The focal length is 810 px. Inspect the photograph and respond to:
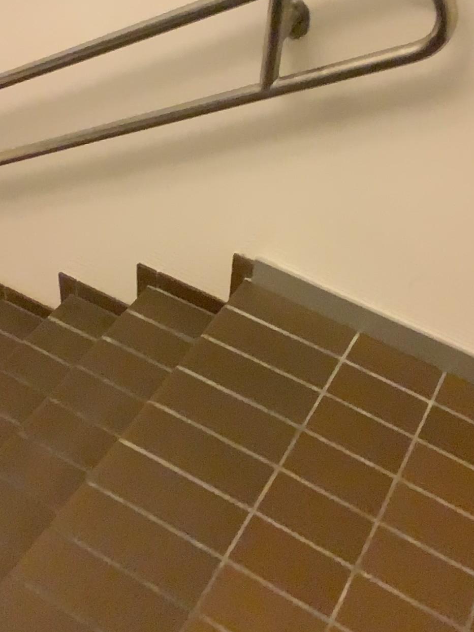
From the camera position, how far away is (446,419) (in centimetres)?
171

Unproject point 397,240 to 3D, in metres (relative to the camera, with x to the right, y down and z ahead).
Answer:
(0.33, -0.15, 1.63)

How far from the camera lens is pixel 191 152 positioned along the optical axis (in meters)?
1.77

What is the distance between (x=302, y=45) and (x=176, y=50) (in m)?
0.29

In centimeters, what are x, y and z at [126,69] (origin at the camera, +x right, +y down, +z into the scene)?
(-24, -53, 170)

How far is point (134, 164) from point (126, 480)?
2.45 feet

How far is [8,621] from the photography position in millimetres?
1363

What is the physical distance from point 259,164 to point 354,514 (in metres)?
0.73

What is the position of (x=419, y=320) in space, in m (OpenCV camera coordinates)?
(0.39, 0.01, 1.73)

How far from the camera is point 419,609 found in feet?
4.70

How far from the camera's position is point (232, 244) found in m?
1.88

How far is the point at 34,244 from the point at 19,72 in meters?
0.58

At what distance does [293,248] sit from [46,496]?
2.42 feet

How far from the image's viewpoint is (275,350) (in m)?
1.80

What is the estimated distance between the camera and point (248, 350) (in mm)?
1799

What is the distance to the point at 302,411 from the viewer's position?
1.69 m

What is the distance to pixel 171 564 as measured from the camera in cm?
145

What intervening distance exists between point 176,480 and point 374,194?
26.4 inches
